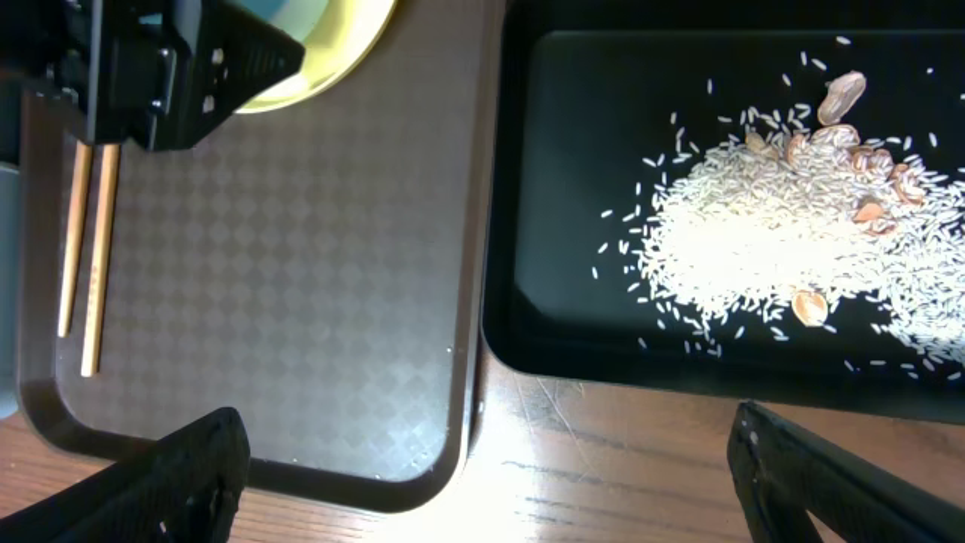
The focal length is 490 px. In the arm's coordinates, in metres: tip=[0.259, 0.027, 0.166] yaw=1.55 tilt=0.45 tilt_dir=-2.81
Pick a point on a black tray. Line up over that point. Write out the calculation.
Black tray: pixel (611, 61)
Spot straight below the gripper: (532, 330)
Offset right in the image ~ 0.041 m
Offset up in the image ~ 0.144 m
Image right, in the arm's axes = (cos(yaw), sin(yaw)) = (cos(1.55), sin(1.55)) = (0.021, 1.000)
Image up, in the arm's axes = (-sin(yaw), cos(yaw)) = (-1.000, 0.021)
Move = offset right * image right + offset up * image up = 0.041 * (0.021, 1.000) + 0.144 * (-1.000, 0.021) = (-0.143, 0.044) m
New position = tip + move = (0.259, 0.027) + (-0.143, 0.044) = (0.116, 0.071) m
Distance to move = sqrt((-0.143)**2 + 0.044**2) = 0.150 m
Lined up to begin with (within 0.02 m)? 0.150 >= 0.02, so no
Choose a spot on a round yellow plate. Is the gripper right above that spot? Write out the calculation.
Round yellow plate: pixel (347, 32)
Spot straight below the gripper: (532, 330)
Offset right in the image ~ -0.103 m
Offset up in the image ~ 0.166 m
Image right, in the arm's axes = (cos(yaw), sin(yaw)) = (cos(1.55), sin(1.55)) = (0.021, 1.000)
Image up, in the arm's axes = (-sin(yaw), cos(yaw)) = (-1.000, 0.021)
Move = offset right * image right + offset up * image up = -0.103 * (0.021, 1.000) + 0.166 * (-1.000, 0.021) = (-0.168, -0.100) m
New position = tip + move = (0.259, 0.027) + (-0.168, -0.100) = (0.091, -0.073) m
Distance to move = sqrt((-0.168)**2 + (-0.100)**2) = 0.196 m
Lined up (within 0.02 m)? 0.196 >= 0.02, so no
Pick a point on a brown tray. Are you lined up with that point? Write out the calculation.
Brown tray: pixel (299, 231)
Spot straight below the gripper: (532, 330)
Offset right in the image ~ -0.138 m
Offset up in the image ~ 0.055 m
Image right, in the arm's axes = (cos(yaw), sin(yaw)) = (cos(1.55), sin(1.55)) = (0.021, 1.000)
Image up, in the arm's axes = (-sin(yaw), cos(yaw)) = (-1.000, 0.021)
Move = offset right * image right + offset up * image up = -0.138 * (0.021, 1.000) + 0.055 * (-1.000, 0.021) = (-0.058, -0.137) m
New position = tip + move = (0.259, 0.027) + (-0.058, -0.137) = (0.201, -0.110) m
Distance to move = sqrt((-0.058)**2 + (-0.137)**2) = 0.149 m
Lined up (within 0.02 m)? 0.149 >= 0.02, so no
